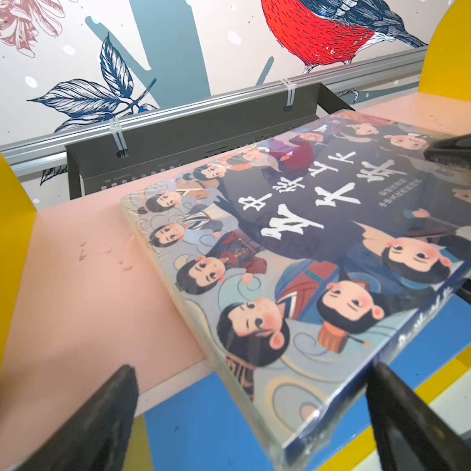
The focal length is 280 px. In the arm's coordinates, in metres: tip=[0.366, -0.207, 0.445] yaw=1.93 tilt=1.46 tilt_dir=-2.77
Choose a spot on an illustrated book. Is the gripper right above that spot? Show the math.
Illustrated book: at (284, 254)
Where the gripper would land: (248, 378)
Offset right in the picture ≈ 0.019 m
Offset up in the picture ≈ 0.053 m
Picture right, in the arm's axes = (cos(yaw), sin(yaw)) = (cos(1.93), sin(1.93)) = (-0.352, 0.936)
Picture up, in the arm's axes = (-sin(yaw), cos(yaw)) = (-0.936, -0.352)
Move = offset right × picture right + offset up × picture up = 0.019 × (-0.352, 0.936) + 0.053 × (-0.936, -0.352) = (-0.056, -0.001) m
Goal = tip + move = (0.366, -0.207) + (-0.056, -0.001) = (0.310, -0.208) m
Distance to move = √((-0.056)² + (-0.001)²) = 0.056 m
Lined up (within 0.02 m)? 0.056 ≥ 0.02, so no
